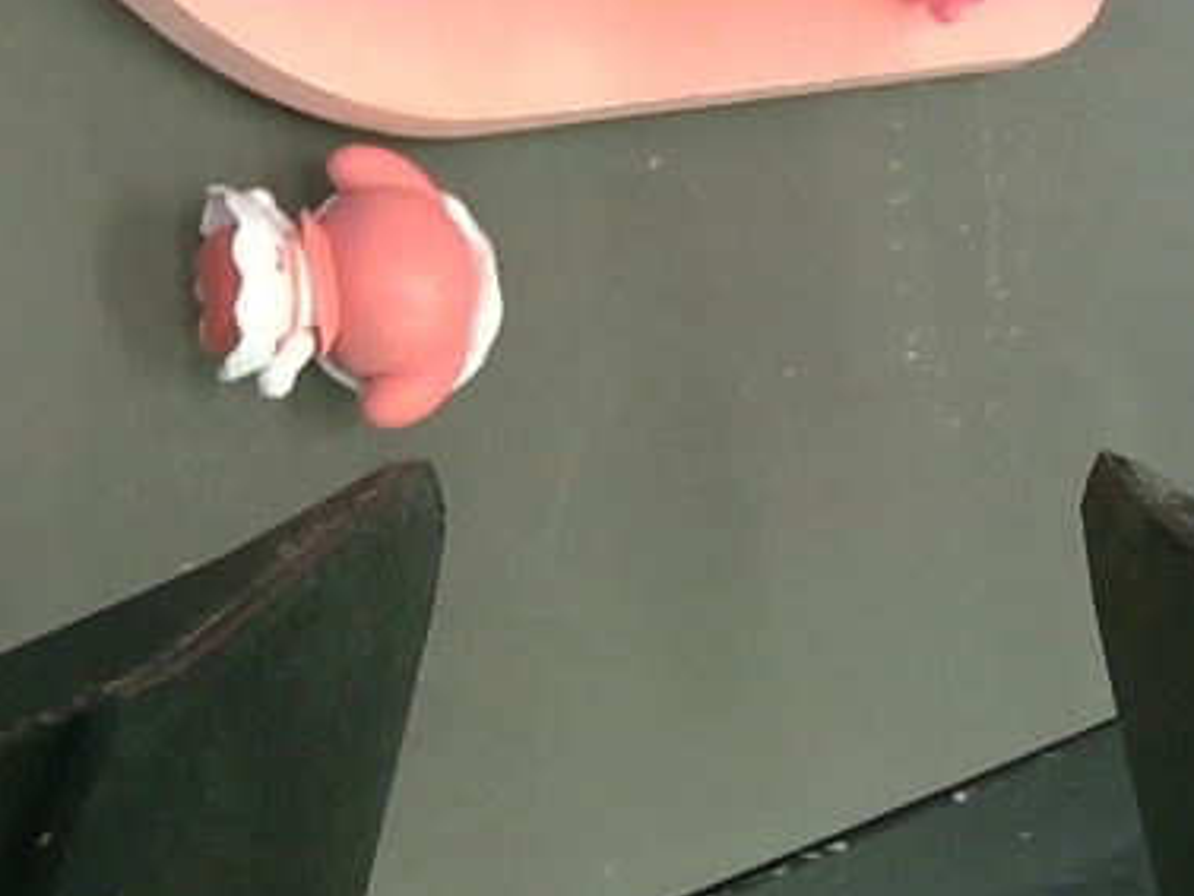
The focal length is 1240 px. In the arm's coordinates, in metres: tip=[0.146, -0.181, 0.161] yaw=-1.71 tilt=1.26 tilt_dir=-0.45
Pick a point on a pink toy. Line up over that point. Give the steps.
Pink toy: at (375, 286)
Going straight down, the gripper lands at: (275, 560)
Error right in the picture ≈ 0.003 m
Error up in the picture ≈ 0.052 m
Picture right, in the arm's axes = (cos(yaw), sin(yaw)) = (cos(-1.71), sin(-1.71)) = (-0.139, -0.990)
Picture up, in the arm's axes = (-sin(yaw), cos(yaw)) = (0.990, -0.139)
Move = error right · picture right + error up · picture up = 0.003 · (-0.139, -0.990) + 0.052 · (0.990, -0.139) = (0.051, -0.010) m
Target = tip + move = (0.146, -0.181) + (0.051, -0.010) = (0.197, -0.191) m
Distance to move = √(0.051² + (-0.010)²) = 0.052 m
Already lined up (within 0.02 m)? 0.052 ≥ 0.02, so no
